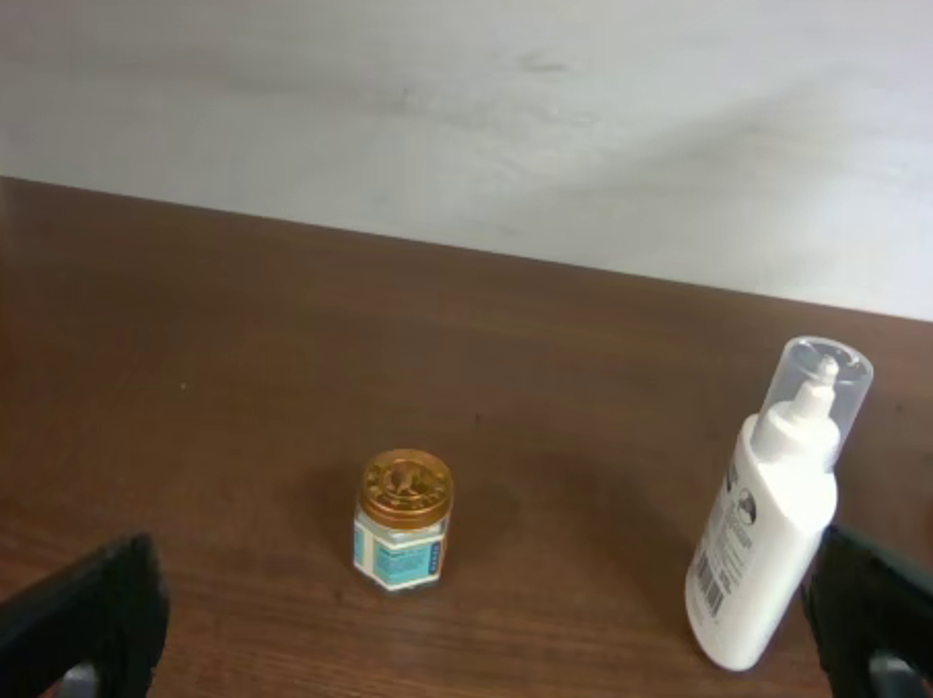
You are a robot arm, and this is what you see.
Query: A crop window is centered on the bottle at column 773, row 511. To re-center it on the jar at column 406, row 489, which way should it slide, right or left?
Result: left
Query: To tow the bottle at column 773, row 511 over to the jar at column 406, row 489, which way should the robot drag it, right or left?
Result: left
